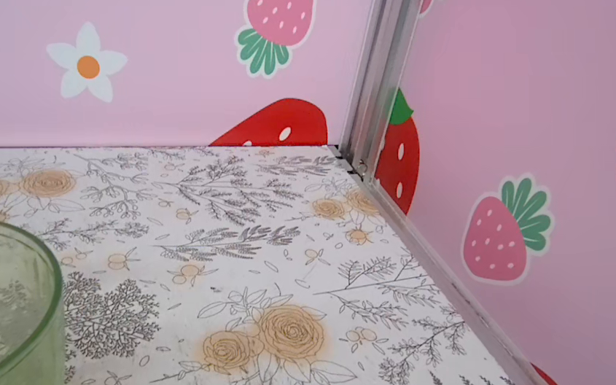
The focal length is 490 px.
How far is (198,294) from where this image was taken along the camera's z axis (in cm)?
29.5

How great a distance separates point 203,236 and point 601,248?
10.02 inches

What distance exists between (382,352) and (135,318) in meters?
0.14

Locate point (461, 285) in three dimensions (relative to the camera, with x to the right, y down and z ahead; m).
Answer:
(0.129, 0.077, 0.429)

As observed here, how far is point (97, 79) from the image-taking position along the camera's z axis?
17.09 inches

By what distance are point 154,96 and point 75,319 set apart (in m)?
0.25

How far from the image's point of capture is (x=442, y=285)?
35.7cm

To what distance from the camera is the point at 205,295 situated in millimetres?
296

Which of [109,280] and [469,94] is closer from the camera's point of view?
[109,280]

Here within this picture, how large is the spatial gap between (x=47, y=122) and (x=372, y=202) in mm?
301

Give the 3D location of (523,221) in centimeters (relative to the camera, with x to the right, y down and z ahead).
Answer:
(15.3, 2.2, 37.0)

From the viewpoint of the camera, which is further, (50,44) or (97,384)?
(50,44)

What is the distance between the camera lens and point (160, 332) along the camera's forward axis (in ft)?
0.87

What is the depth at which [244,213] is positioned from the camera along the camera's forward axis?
1.251 feet

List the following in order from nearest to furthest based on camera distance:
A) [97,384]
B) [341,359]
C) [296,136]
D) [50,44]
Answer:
[97,384] → [341,359] → [50,44] → [296,136]

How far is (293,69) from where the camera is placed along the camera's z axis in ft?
1.64

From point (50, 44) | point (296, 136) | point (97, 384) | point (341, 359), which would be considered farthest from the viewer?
point (296, 136)

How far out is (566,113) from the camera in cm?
33.9

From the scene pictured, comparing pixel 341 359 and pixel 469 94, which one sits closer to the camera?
pixel 341 359

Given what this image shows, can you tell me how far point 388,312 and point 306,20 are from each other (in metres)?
0.28

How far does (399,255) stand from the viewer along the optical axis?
37.3 centimetres

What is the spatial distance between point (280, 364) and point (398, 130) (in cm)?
31.2

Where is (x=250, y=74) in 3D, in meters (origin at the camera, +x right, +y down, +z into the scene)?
(-0.059, -0.105, 0.486)
